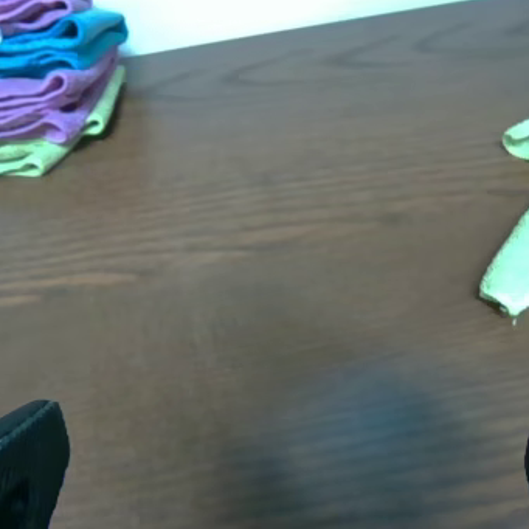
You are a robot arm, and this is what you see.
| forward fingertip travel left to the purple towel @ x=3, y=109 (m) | 0.34 |
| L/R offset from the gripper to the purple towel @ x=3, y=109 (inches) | 9 left |
